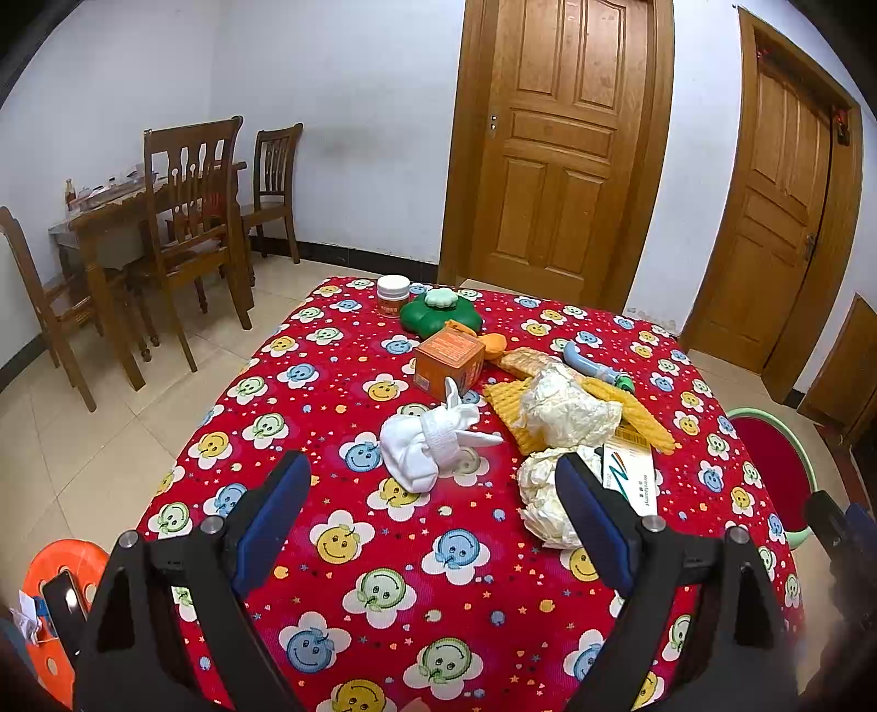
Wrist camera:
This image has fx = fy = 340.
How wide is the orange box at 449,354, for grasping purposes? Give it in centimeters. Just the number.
5.9
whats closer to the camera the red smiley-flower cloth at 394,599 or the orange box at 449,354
red smiley-flower cloth
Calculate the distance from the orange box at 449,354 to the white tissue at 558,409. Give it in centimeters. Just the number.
10.8
